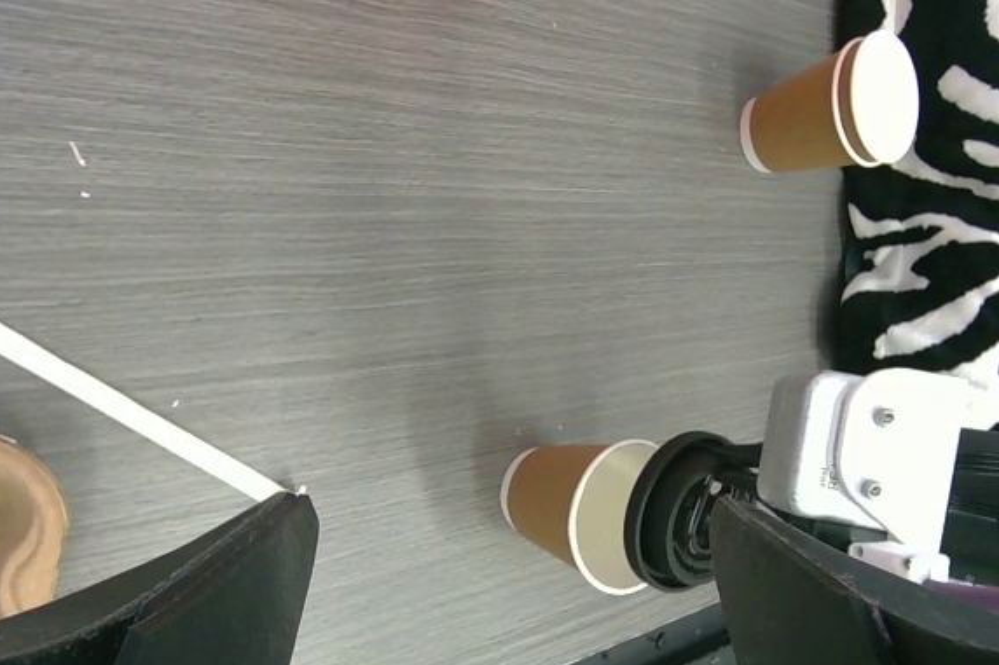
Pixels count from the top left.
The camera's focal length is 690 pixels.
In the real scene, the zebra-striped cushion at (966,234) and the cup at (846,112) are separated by 18.1 centimetres, point to point.
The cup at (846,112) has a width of 7.2 centimetres.
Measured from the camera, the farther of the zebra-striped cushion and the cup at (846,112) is the zebra-striped cushion.
